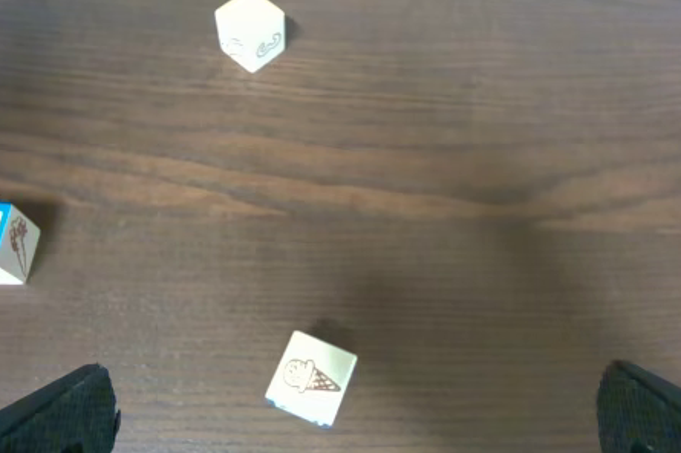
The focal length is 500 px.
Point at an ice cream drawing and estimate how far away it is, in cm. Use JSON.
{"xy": [303, 377], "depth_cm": 20.7}
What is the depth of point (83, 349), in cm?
23.2
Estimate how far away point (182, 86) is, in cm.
30.1
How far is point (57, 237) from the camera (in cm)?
25.3
